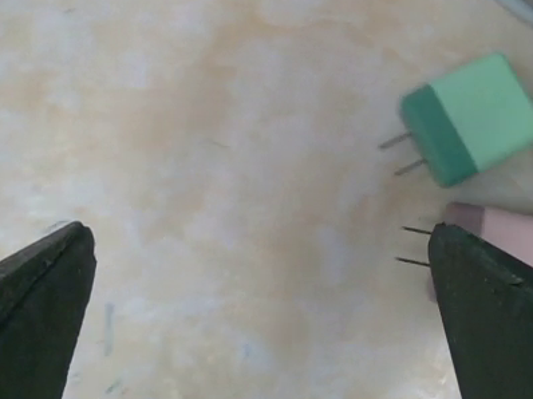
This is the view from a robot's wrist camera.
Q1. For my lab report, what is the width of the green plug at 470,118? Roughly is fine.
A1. I'd estimate 5 cm.

